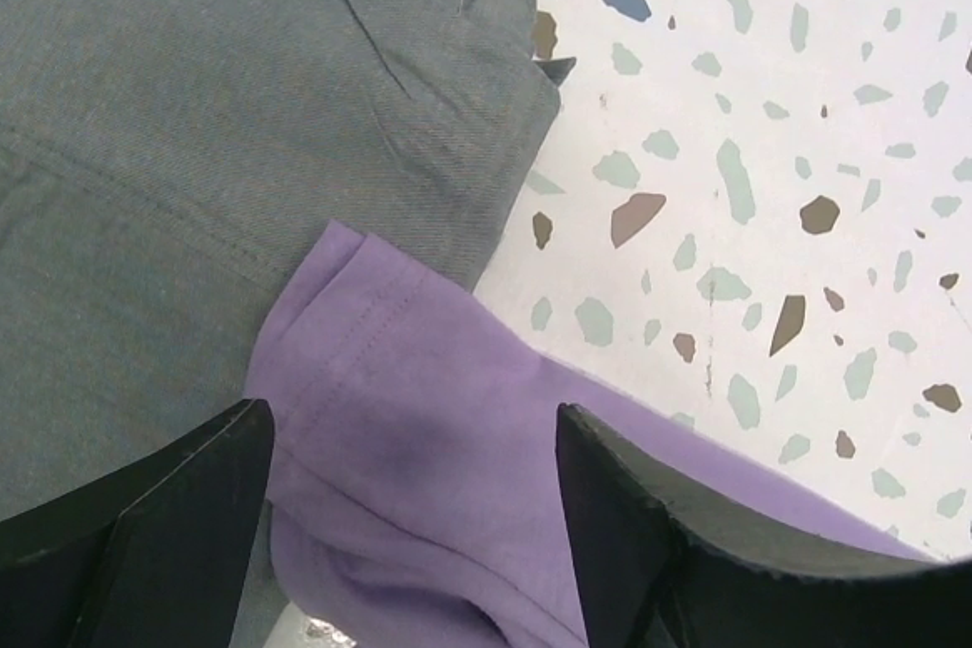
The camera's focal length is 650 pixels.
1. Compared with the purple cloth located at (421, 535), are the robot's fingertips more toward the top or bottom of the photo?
Top
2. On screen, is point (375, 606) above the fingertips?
No
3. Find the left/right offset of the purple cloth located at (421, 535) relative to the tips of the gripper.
0.1cm right
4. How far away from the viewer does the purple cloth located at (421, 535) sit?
About 17.4cm
